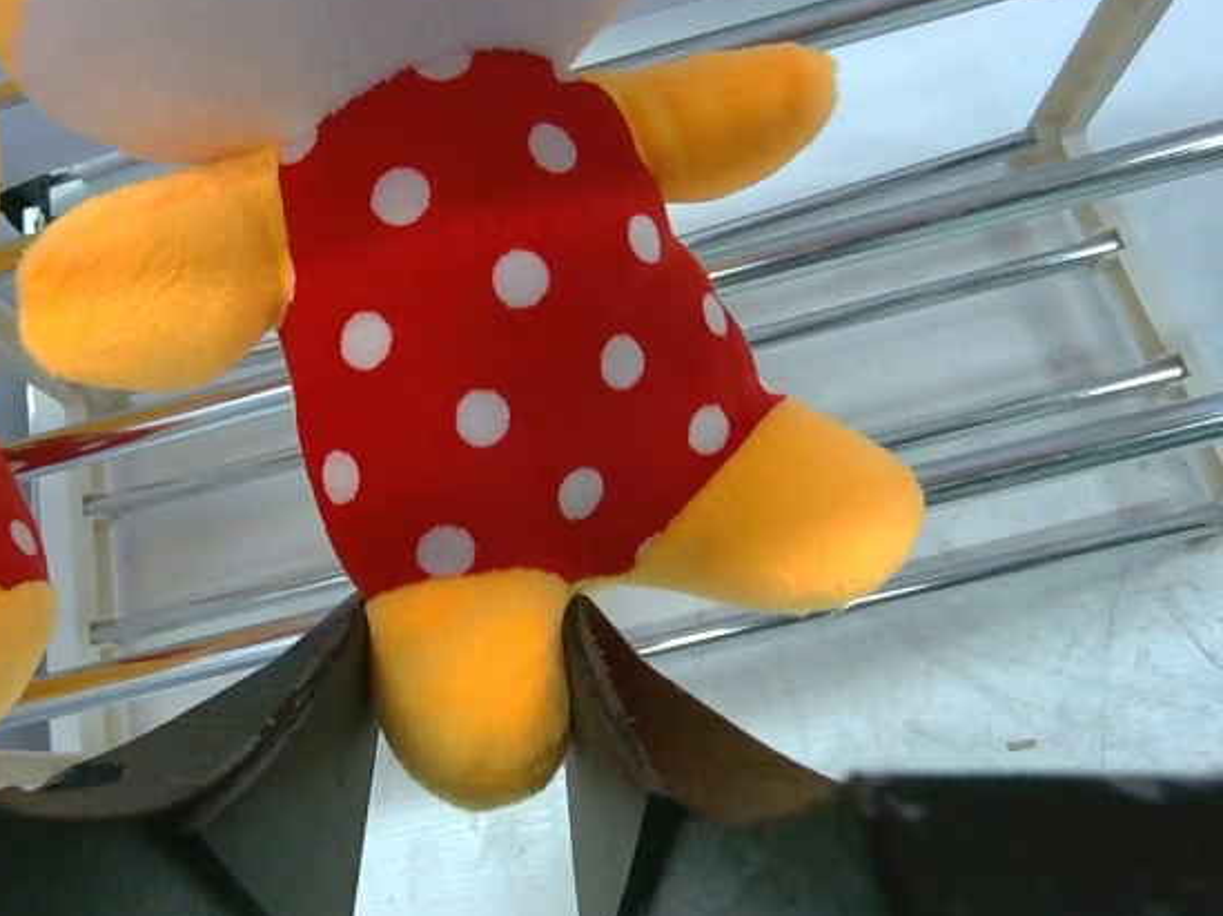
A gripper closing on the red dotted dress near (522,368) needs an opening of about 65 millimeters.
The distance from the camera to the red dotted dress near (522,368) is 126 millimeters.
